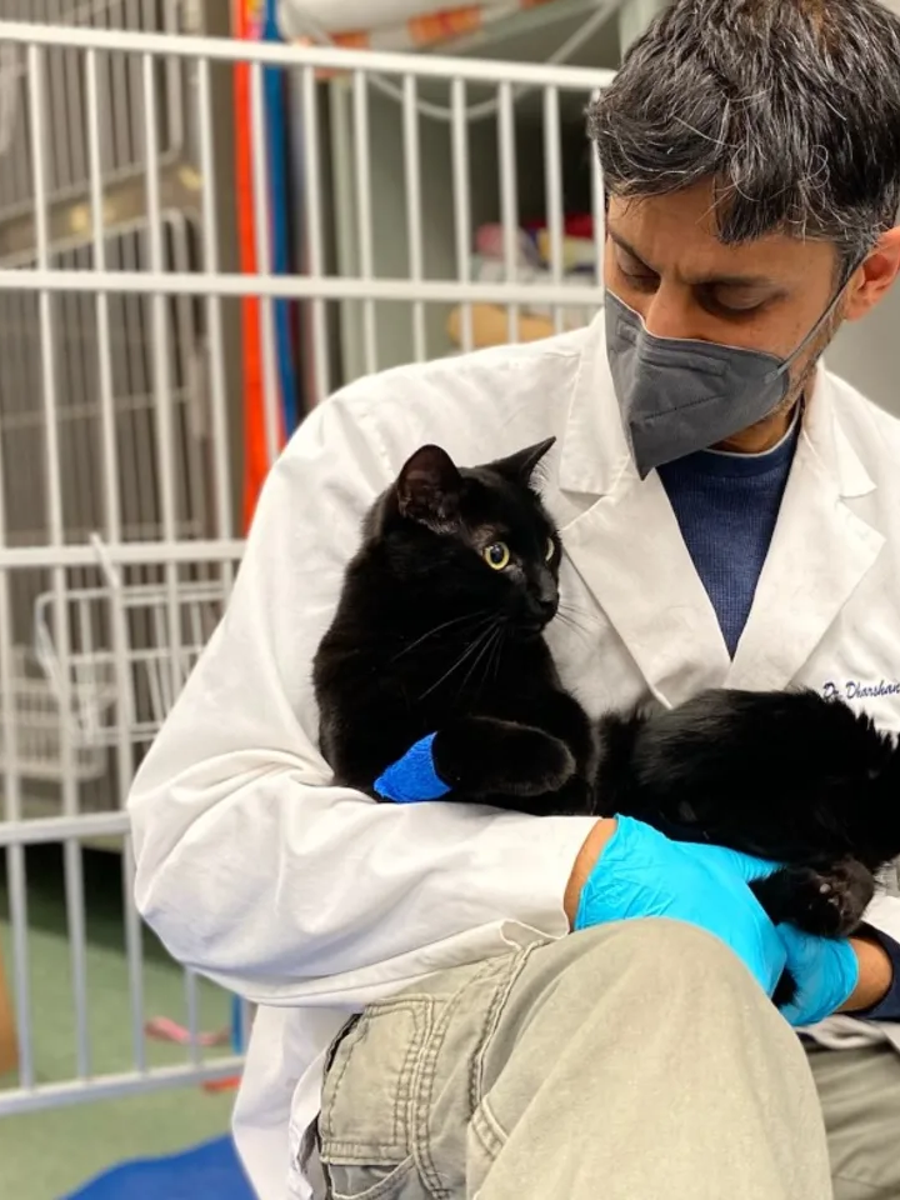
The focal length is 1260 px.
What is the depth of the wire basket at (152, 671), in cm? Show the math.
Endpoints: (33, 611), (221, 611)
Actual span ~ 20.8 cm
Apparent span = 221 - 33 = 188 px
Distance from the camera = focal length * actual span / apparent span = 1260 * 20.8 / 188 = 139.4 cm
